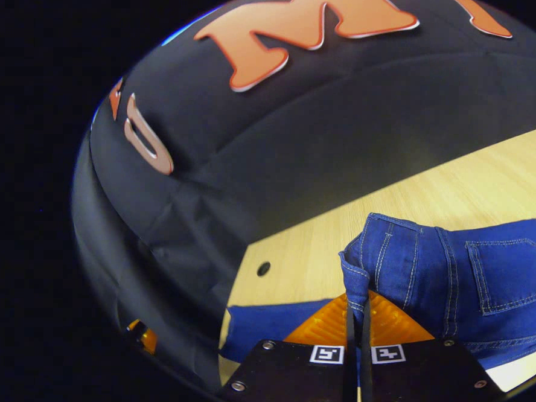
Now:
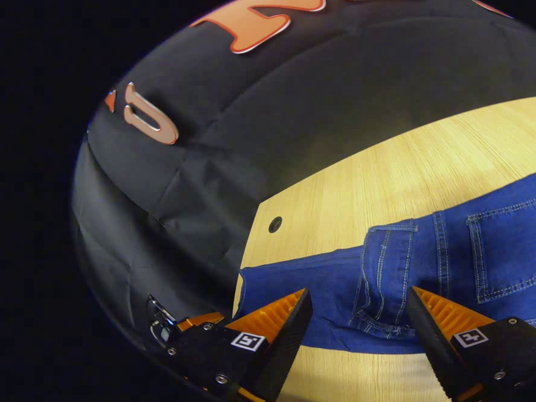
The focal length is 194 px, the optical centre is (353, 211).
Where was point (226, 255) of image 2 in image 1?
[212, 289]
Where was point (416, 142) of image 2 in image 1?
[402, 195]
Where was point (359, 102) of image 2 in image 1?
[349, 155]
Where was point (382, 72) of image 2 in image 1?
[373, 125]
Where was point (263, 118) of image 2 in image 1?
[257, 164]
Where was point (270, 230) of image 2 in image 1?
[258, 274]
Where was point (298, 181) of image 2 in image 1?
[287, 228]
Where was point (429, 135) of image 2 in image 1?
[415, 187]
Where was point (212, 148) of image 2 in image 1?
[206, 186]
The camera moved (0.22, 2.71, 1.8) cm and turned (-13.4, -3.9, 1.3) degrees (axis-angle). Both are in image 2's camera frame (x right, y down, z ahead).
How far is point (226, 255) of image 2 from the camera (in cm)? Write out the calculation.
Same point in image 1: (212, 289)
Lens distortion: too large to triangulate
Depth by eye ≈ 72.1 cm
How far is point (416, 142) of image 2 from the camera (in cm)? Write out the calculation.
Same point in image 1: (402, 195)
Lens distortion: too large to triangulate
Depth by eye ≈ 39.2 cm
